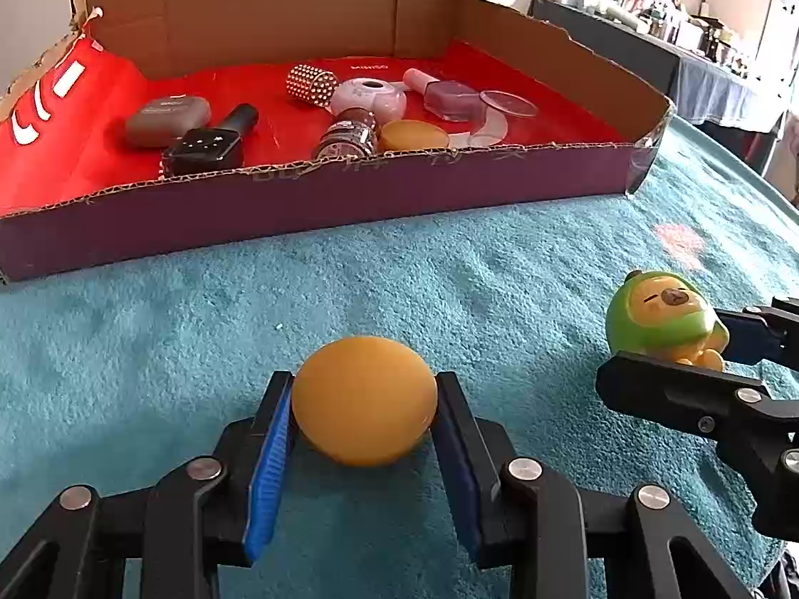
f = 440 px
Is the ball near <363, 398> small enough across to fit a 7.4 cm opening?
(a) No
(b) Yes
b
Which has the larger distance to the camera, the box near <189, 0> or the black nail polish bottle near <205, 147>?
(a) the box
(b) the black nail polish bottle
a
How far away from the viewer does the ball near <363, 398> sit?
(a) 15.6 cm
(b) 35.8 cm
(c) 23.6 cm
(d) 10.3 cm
d
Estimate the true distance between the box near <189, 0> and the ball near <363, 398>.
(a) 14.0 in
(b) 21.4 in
a
